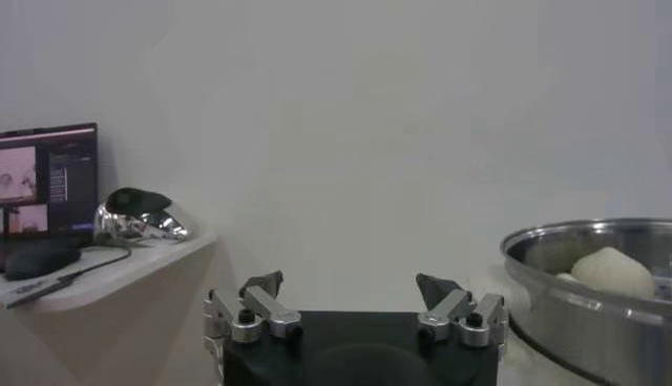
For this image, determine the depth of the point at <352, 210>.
71.0 centimeters
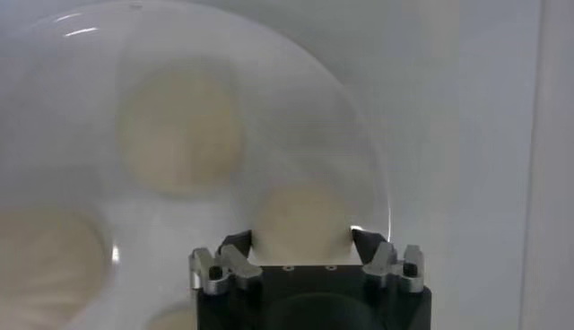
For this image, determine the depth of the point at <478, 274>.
27.9 centimeters
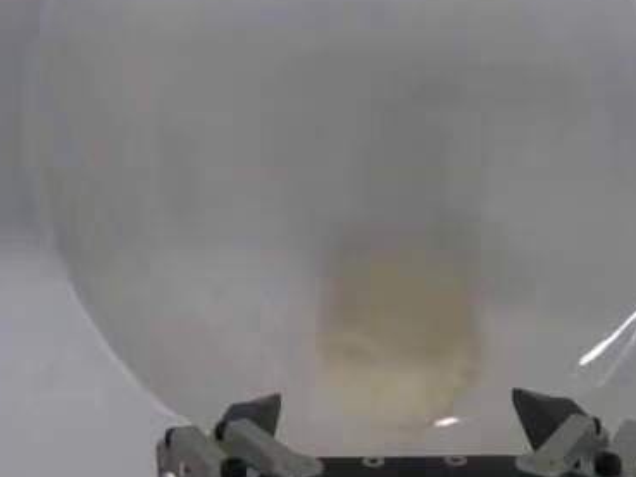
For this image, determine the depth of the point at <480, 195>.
27.4 centimeters
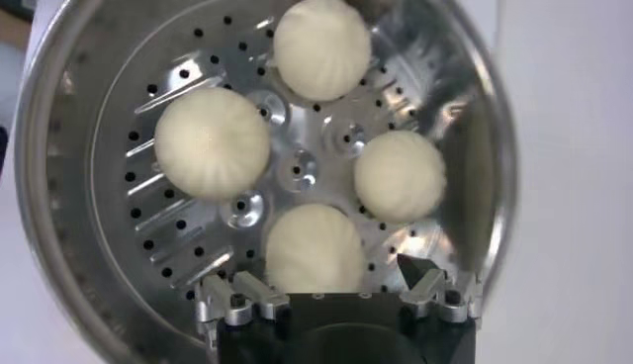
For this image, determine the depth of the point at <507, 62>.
44.8 centimeters
